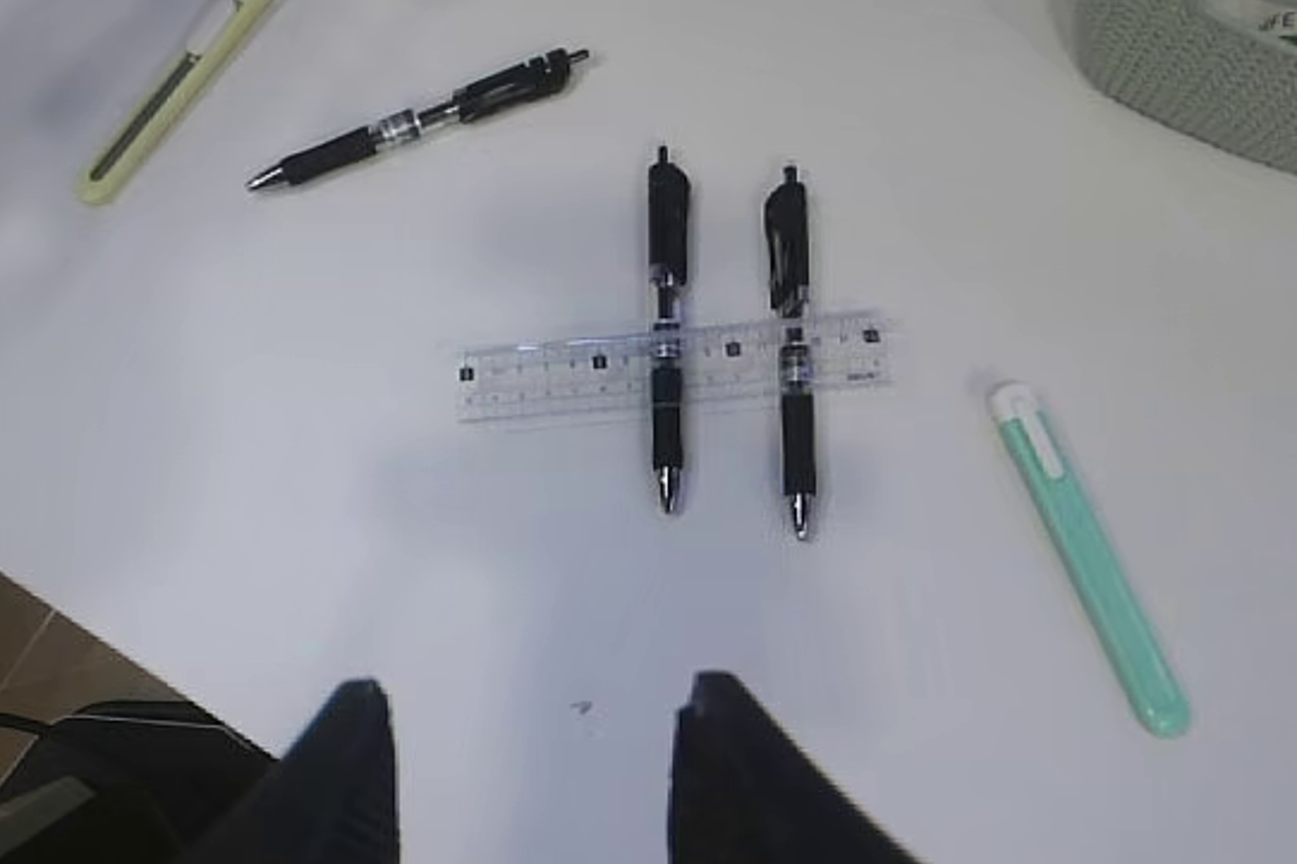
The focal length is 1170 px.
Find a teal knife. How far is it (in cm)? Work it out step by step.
Position in the image: (1087, 554)
Edges: (1003, 385), (1175, 735)
Size in the image = sqrt((1175 - 1003)^2 + (735 - 385)^2) = 390 px
True size: about 13.0 cm
Distance = focal length * true size / size in the image = 1170 * 13.0 / 390 = 39.0 cm
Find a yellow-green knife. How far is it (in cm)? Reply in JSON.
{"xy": [175, 80], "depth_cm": 49.1}
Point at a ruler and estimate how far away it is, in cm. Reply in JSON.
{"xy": [668, 367], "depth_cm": 43.6}
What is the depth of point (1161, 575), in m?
0.411
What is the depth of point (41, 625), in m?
1.181
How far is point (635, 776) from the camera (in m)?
0.408
